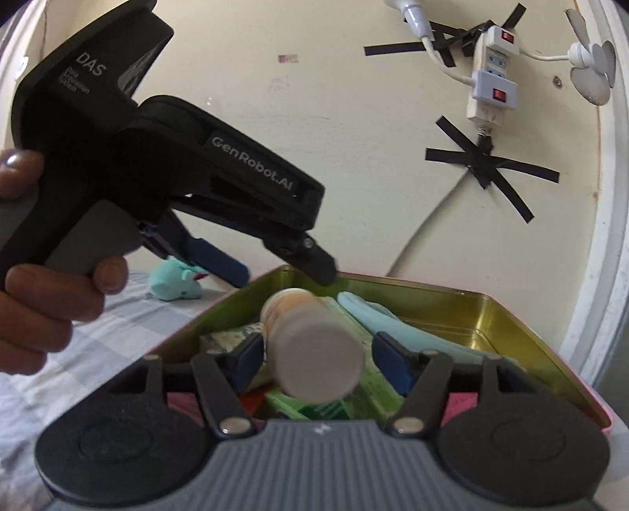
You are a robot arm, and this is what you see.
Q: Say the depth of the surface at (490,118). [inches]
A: 12.4in
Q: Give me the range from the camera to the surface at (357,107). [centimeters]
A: 37.5cm
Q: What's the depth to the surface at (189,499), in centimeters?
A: 3.3cm
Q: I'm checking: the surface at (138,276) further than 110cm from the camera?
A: no
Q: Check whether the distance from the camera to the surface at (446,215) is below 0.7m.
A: yes
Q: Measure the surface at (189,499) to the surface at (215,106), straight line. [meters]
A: 0.508m
